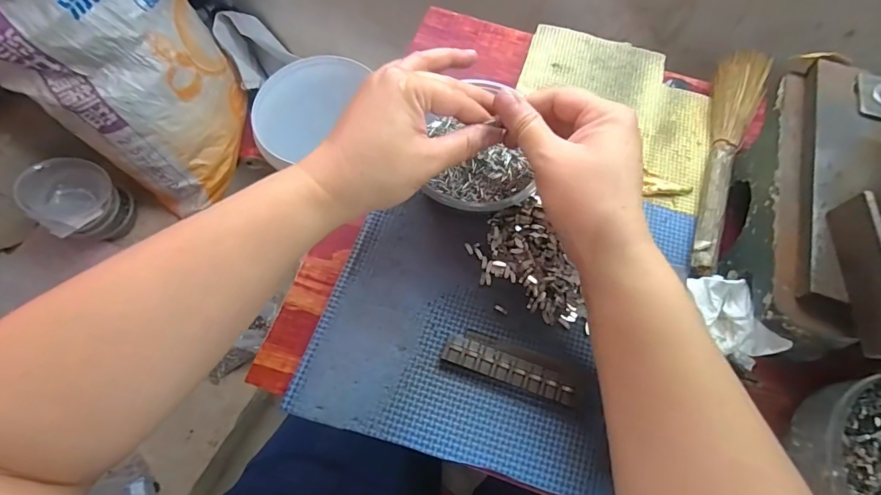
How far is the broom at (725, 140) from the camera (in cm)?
38.0
